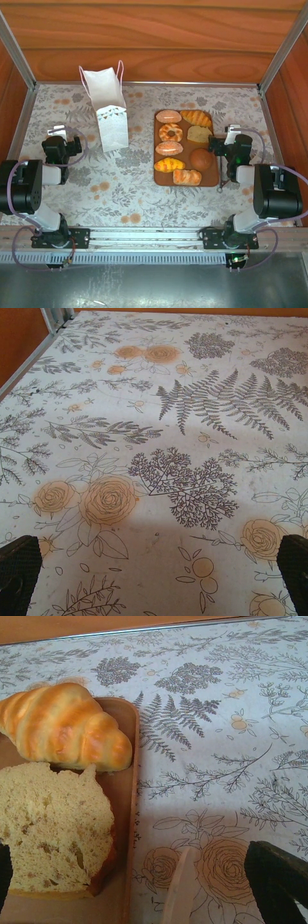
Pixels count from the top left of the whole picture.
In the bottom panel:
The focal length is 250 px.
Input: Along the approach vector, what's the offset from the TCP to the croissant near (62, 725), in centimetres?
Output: 11.1 cm forward.
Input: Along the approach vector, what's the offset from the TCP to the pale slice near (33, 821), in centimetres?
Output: 5.8 cm forward.
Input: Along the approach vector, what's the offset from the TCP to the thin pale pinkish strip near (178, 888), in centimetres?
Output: 3.1 cm forward.
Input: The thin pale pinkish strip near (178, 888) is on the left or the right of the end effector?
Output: Confirmed: right.
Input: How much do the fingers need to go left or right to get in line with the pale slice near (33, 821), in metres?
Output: Roughly 0.060 m left.
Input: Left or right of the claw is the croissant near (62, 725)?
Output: Confirmed: left.
